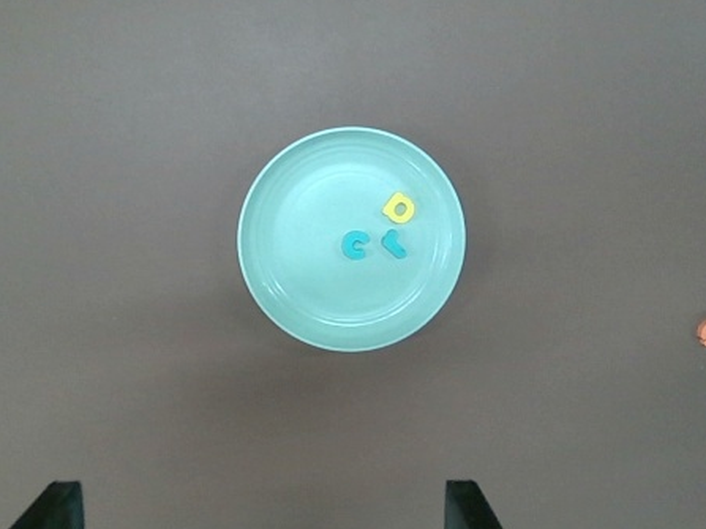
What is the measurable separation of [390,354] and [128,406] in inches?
9.94

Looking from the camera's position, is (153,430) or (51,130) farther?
(153,430)

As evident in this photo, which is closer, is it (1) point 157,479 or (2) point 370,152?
(2) point 370,152

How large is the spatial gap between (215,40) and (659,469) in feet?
1.92

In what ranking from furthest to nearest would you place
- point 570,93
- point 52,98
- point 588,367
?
1. point 588,367
2. point 570,93
3. point 52,98

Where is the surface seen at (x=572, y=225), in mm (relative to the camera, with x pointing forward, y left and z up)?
(573, -199, 36)

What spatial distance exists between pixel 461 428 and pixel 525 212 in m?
0.21

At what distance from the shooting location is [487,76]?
0.54 metres

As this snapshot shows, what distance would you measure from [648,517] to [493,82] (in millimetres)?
454

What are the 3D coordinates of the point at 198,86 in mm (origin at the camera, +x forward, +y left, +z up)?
(519, 134, 154)

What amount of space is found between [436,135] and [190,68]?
222mm

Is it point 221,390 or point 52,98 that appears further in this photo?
point 221,390

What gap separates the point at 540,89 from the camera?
1.798ft

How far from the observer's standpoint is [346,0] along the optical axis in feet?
1.70

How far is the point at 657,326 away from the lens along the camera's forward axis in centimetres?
59.7

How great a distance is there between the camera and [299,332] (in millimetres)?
547

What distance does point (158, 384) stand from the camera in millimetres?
563

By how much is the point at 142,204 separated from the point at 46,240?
94 mm

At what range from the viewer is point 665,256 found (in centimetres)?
58.6

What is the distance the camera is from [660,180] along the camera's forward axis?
573 mm

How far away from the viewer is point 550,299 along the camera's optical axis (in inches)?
22.96

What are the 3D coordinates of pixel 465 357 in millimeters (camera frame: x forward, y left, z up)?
(586, -104, -88)

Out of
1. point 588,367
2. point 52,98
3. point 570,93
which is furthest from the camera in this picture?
point 588,367
